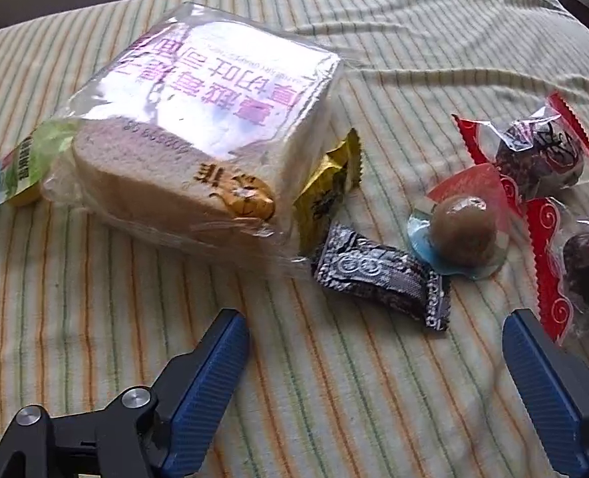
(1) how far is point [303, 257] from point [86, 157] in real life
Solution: 8 centimeters
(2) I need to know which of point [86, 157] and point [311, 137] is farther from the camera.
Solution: point [311, 137]
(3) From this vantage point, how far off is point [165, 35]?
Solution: 15 centimeters
